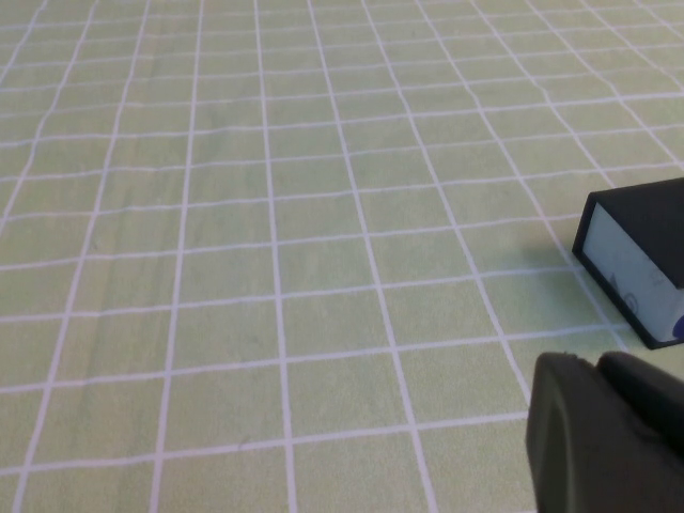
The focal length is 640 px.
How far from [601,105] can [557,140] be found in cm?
6.3

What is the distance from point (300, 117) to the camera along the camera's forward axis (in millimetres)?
452

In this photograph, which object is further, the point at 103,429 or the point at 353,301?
the point at 353,301

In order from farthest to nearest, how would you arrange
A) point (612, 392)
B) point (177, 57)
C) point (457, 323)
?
point (177, 57) > point (457, 323) > point (612, 392)

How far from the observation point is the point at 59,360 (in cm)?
29.0

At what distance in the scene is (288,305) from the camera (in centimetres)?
31.3

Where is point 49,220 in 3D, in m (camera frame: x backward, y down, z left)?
(-0.366, -0.025, 0.162)

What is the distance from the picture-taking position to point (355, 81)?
1.609 ft

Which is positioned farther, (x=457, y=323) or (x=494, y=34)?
(x=494, y=34)

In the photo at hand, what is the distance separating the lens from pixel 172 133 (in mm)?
437

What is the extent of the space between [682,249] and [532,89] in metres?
0.23

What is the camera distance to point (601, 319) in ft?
0.99

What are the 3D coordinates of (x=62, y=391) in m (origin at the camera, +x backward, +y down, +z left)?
(-0.277, 0.054, 0.117)

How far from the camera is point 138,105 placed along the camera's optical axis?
1.526 feet

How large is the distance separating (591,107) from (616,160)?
0.07 m

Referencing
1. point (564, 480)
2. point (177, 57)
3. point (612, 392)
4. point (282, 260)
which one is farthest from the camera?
point (177, 57)

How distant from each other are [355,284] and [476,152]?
0.15 m

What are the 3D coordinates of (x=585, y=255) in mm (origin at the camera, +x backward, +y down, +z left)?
(-328, -5, -125)

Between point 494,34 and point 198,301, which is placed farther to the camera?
point 494,34

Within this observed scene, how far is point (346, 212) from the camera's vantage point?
36.8 centimetres

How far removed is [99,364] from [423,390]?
0.468ft

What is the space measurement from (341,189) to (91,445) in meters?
0.20

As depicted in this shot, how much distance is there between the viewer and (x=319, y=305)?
0.31m
